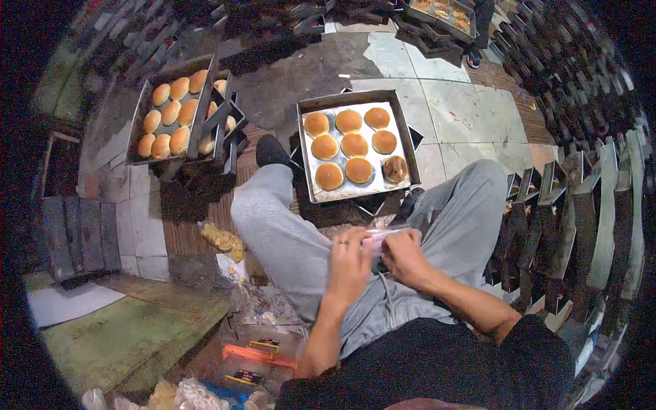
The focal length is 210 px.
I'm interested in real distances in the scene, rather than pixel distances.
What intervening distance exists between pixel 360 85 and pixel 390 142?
402mm

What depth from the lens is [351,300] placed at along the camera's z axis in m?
0.37

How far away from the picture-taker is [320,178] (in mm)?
779

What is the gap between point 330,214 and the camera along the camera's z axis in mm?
865

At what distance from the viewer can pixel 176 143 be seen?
21.07 inches

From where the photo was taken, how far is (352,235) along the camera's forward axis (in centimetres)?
40.8

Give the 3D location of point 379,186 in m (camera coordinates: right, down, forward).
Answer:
(0.163, -0.077, 0.789)

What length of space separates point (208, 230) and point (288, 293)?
0.67 metres

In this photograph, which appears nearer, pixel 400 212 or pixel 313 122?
pixel 313 122

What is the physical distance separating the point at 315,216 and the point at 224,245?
46.3 cm

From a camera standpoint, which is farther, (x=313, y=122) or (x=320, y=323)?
(x=313, y=122)

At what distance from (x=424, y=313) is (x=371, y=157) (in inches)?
23.19

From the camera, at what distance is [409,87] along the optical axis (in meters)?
0.93

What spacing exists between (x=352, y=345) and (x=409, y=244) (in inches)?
10.21

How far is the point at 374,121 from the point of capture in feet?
2.56

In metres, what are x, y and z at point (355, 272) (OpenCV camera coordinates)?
(0.034, 0.122, 0.373)

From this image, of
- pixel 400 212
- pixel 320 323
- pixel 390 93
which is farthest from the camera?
pixel 400 212

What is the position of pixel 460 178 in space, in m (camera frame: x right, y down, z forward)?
(0.351, -0.079, 0.516)

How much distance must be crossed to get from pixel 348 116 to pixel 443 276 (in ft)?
2.23

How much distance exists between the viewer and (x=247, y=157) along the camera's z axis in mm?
882

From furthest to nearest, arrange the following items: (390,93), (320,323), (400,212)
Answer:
(400,212) → (390,93) → (320,323)

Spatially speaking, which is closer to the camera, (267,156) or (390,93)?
(390,93)

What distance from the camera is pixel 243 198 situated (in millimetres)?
408
